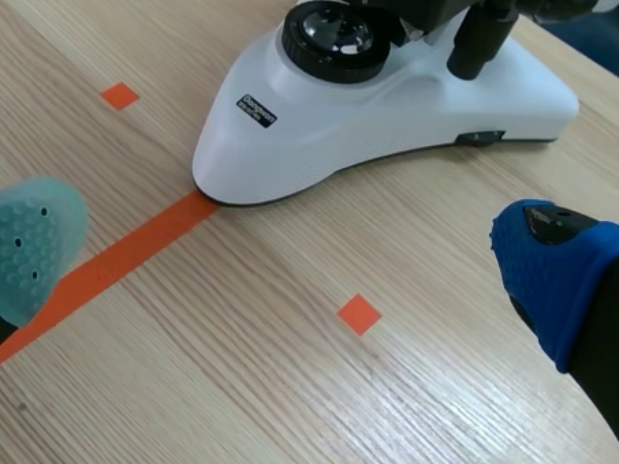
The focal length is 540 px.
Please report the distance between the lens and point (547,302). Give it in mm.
Roughly 98 mm from the viewpoint.
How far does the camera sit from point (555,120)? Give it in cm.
About 39.5 cm from the camera.
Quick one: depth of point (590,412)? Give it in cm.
Close to 30.8 cm.
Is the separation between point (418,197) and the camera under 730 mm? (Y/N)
Y
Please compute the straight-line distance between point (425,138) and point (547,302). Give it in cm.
Estimated: 27.9 cm.
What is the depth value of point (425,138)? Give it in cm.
Maybe 36.3 cm.
